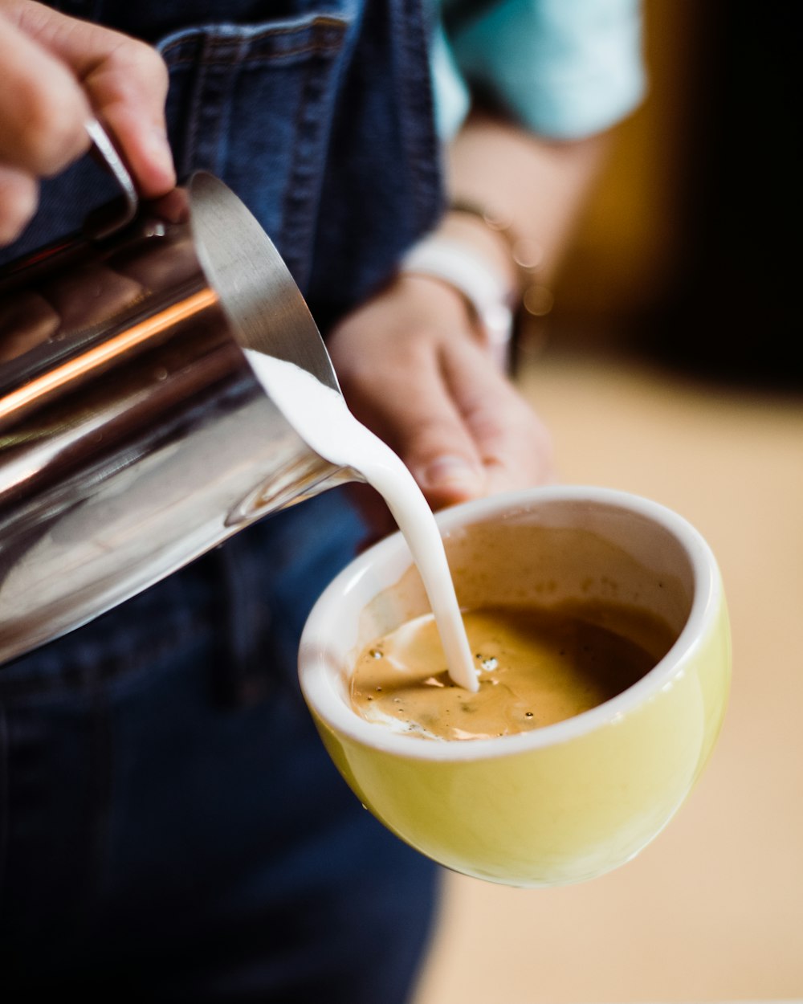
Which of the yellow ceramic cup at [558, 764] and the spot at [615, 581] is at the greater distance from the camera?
The spot at [615, 581].
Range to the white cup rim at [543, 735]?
32.1 centimeters.
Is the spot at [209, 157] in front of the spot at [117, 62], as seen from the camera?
No.
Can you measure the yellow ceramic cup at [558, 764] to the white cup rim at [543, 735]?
0.7 centimeters.
